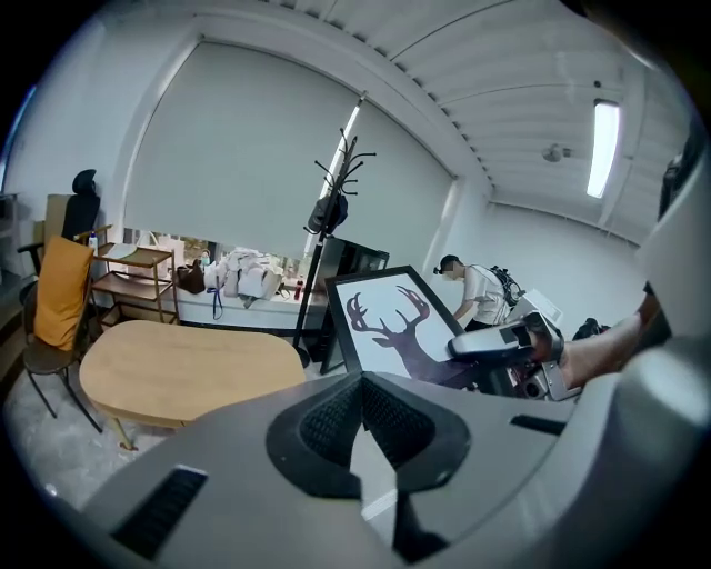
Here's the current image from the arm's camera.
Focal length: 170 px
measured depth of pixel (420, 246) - 87 inches.
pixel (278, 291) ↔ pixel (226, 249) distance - 24 inches.
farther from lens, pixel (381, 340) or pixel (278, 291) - Pixel (278, 291).
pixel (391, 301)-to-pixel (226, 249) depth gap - 40 inches.
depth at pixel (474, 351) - 6 inches.
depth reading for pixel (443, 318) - 8 inches.
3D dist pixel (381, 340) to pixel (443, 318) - 3 inches.
